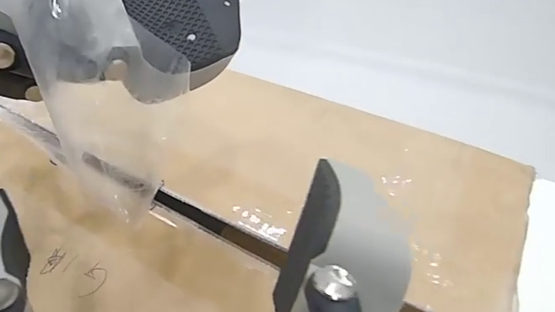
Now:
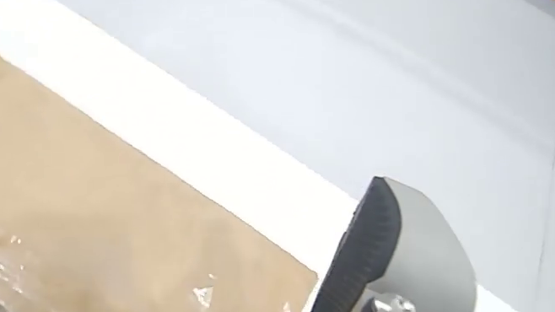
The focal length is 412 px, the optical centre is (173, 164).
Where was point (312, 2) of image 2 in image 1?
[423, 67]
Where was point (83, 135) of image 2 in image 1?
[246, 85]
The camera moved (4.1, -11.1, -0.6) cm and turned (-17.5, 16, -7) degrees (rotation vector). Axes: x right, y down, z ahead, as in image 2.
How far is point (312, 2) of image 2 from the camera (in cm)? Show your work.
Match in image 1: (423, 67)
Lens distortion: too large to triangulate
Depth by eye ≈ 141.5 cm
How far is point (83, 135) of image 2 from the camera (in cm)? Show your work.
Match in image 1: (246, 85)
Lens distortion: small
Without the rotation = (246, 85) rotated by (17.5, -16, 7) degrees = (149, -53)
Shift in y = -53 − 135 = -188 px
Pixels from centre = -53 − 164 = -217 px
Depth = (focal length × move down − pixels from centre × move ahead) ÷ shift = (412 × (-11.1) − (-217) × (-0.6)) ÷ (-188) = (-4573.2 − 130.2) ÷ (-188) = -4703.4 ÷ (-188) = 25.0 cm
